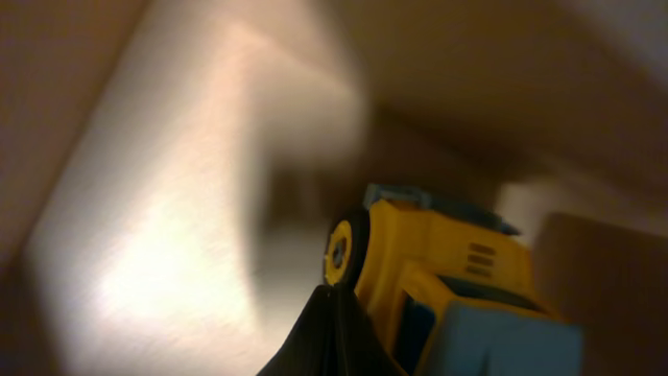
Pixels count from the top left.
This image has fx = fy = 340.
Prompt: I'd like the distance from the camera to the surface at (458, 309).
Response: 7.1 cm

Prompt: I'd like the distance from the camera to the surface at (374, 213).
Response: 10.7 cm

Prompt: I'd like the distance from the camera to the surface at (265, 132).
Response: 12.3 cm

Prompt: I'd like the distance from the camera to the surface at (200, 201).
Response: 12.1 cm

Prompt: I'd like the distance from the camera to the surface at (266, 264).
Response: 12.9 cm

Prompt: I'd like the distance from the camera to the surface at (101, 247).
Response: 11.5 cm

